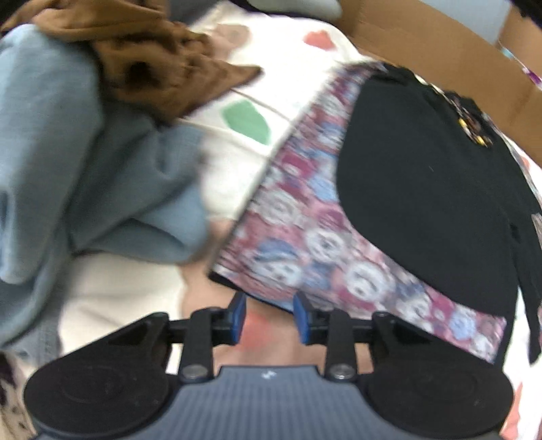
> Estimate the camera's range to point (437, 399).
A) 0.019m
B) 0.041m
B
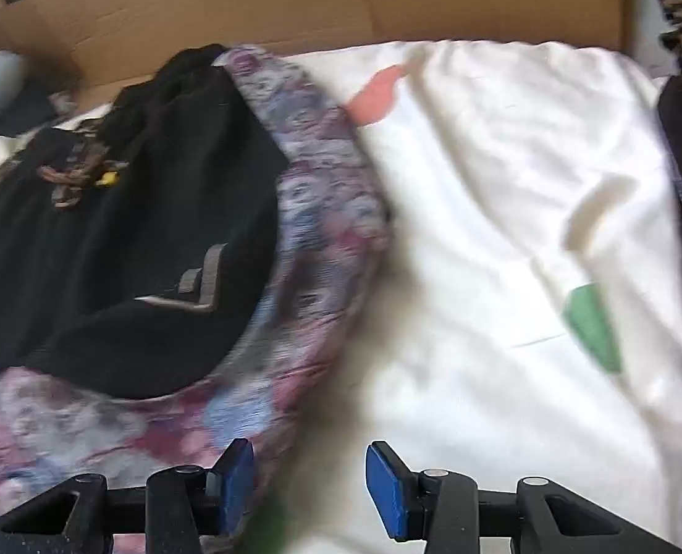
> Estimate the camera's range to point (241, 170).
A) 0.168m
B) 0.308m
B
